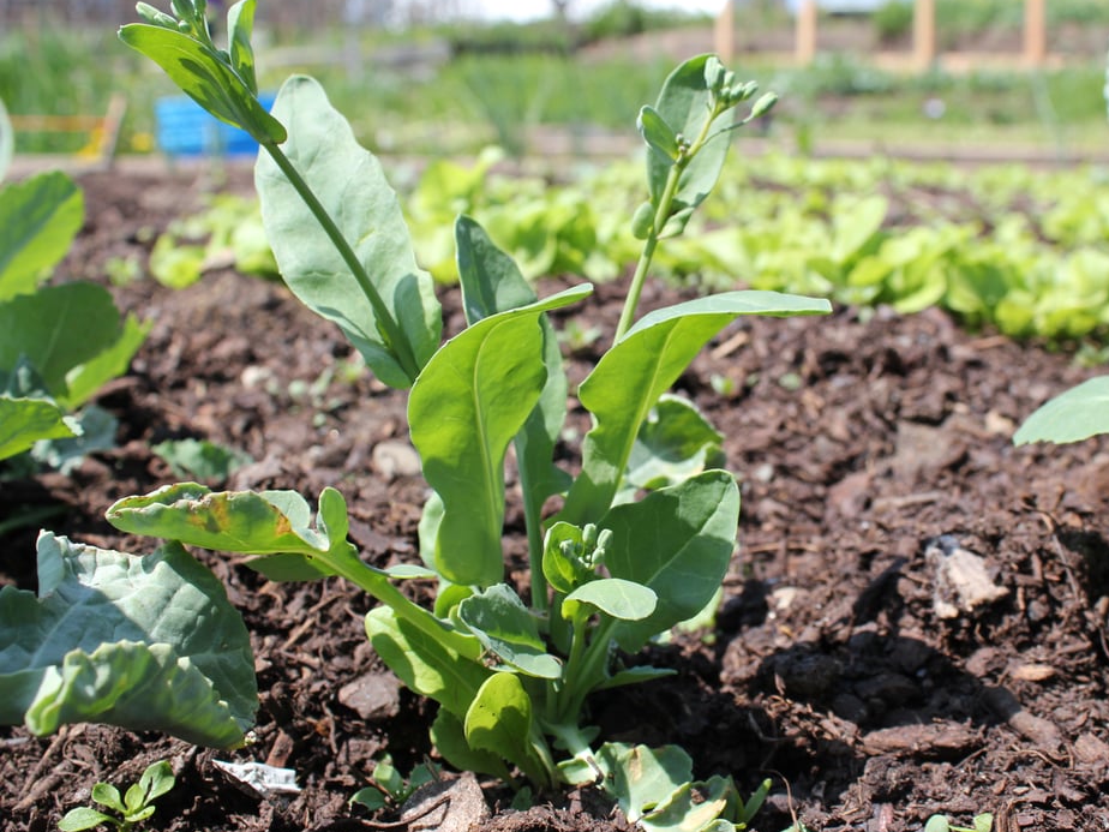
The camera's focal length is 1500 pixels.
<question>Not the pixel distance, the real one: how far is the plant stem located at (353, 264) from the small weed sprout located at (391, 784)? Answer in cm.</question>
<answer>22.1 centimeters</answer>
